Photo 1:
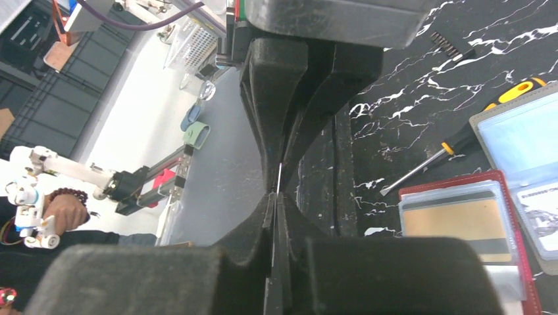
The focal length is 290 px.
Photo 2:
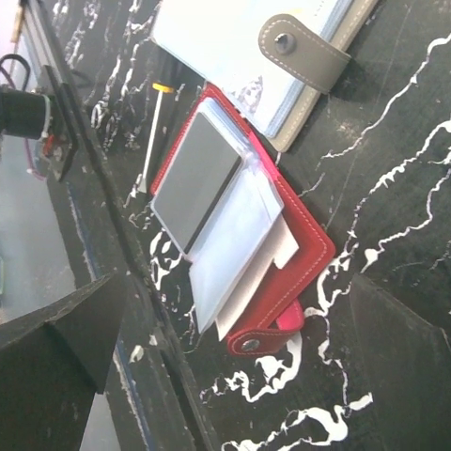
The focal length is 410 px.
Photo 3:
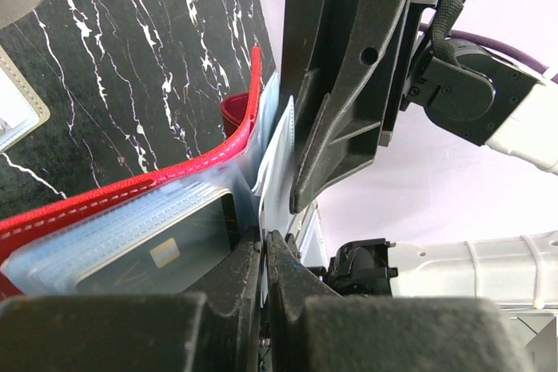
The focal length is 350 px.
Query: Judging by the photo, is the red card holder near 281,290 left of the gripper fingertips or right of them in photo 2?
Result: right
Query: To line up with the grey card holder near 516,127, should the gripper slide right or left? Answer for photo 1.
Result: right
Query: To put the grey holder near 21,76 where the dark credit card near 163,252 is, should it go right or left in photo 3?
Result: right
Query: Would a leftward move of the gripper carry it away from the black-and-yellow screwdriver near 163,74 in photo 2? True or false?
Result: False.
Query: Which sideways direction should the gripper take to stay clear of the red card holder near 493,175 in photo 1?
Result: left
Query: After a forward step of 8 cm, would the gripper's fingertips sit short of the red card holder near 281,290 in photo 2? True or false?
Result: False.
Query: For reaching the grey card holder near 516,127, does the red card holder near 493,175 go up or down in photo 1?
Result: up
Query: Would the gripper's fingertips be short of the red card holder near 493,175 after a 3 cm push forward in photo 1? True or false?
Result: True.
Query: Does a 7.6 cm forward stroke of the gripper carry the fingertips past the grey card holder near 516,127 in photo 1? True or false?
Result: False.
